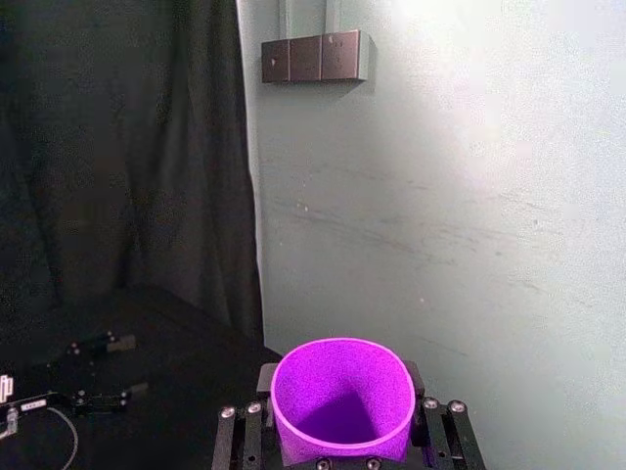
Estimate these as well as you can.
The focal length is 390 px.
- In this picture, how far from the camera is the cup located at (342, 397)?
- About 16.2 cm.
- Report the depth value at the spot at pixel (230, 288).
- About 103.9 cm.
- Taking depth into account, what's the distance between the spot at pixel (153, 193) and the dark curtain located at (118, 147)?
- About 12.7 cm.
